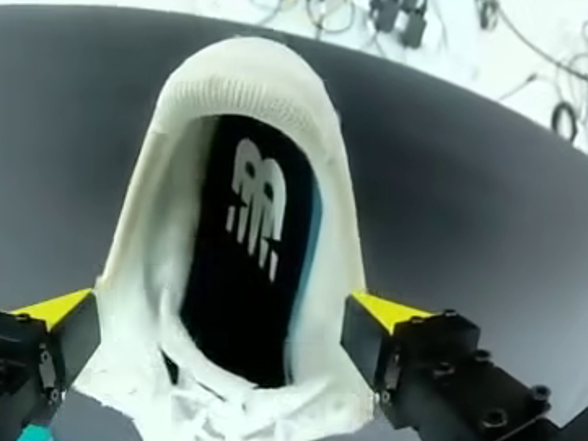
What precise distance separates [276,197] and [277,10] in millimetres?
798

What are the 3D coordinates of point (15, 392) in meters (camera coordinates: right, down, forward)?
(-0.053, 0.039, 0.046)

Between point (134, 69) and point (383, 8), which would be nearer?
point (134, 69)

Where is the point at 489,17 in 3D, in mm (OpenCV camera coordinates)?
(728, -648, 906)

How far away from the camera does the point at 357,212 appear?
204 mm

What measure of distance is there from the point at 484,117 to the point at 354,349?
0.183m

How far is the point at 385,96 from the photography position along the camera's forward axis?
191mm

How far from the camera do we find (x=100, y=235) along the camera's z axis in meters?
0.189

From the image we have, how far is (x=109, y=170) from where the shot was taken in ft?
0.594

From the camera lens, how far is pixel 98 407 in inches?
8.74

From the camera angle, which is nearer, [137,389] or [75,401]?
[137,389]

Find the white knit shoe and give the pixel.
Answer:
[246, 80]

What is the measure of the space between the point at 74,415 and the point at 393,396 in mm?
288

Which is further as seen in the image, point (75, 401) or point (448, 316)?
point (75, 401)

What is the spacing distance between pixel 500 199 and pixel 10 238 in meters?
0.350

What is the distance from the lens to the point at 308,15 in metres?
0.756

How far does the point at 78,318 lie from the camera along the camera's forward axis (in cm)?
8.3

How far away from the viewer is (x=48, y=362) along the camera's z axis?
0.062 meters
